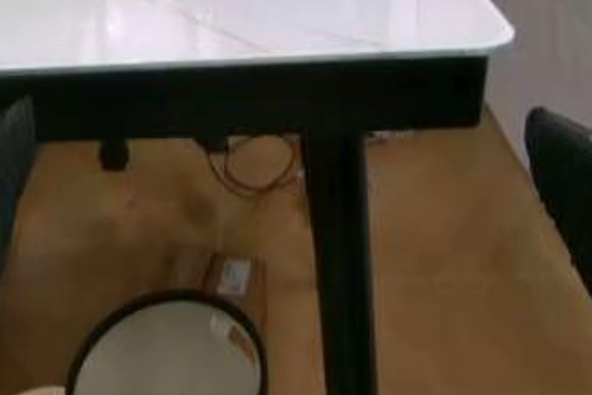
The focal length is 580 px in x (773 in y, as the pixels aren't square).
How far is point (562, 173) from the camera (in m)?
0.113
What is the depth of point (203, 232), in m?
1.572
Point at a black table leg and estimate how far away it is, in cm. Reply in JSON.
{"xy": [334, 158], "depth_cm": 43.2}
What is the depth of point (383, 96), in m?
0.352
